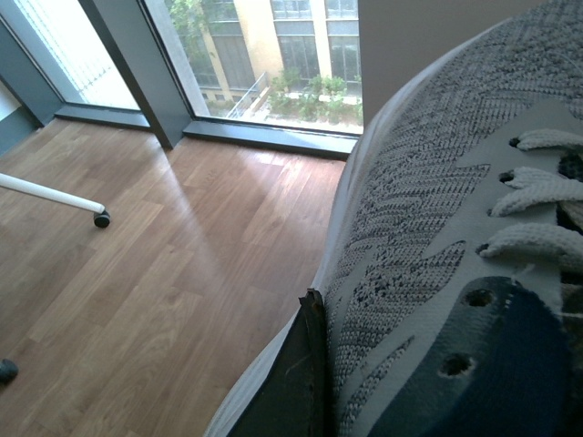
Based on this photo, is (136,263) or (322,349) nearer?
(322,349)

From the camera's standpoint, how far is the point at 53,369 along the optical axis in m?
0.883

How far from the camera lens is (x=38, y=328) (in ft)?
3.192

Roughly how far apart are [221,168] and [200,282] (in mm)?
462

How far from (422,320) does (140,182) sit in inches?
54.17

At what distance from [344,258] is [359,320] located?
0.072 ft

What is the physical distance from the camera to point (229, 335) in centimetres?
83.9

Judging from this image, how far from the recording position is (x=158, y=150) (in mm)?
1426

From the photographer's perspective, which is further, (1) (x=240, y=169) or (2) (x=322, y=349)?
(1) (x=240, y=169)

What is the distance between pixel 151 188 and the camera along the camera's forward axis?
1.275 meters

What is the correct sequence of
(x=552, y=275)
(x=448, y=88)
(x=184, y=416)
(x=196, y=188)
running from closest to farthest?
1. (x=552, y=275)
2. (x=448, y=88)
3. (x=184, y=416)
4. (x=196, y=188)

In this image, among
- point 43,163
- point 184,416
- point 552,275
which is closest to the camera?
point 552,275

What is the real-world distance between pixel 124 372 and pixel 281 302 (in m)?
0.395

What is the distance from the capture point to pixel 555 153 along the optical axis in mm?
84

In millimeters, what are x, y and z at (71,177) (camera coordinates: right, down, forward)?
(-872, -186, 1433)

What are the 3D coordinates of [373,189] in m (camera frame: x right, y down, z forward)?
(0.024, -0.010, 0.106)

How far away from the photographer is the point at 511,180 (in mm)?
82

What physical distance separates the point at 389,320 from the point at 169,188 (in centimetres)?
126.6

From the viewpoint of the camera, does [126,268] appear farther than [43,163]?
No

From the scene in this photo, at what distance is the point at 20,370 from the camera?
35.32 inches

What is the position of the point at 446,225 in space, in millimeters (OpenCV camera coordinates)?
(35, 0, 81)

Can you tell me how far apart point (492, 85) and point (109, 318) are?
3.398 ft

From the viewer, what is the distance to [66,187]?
1.397m
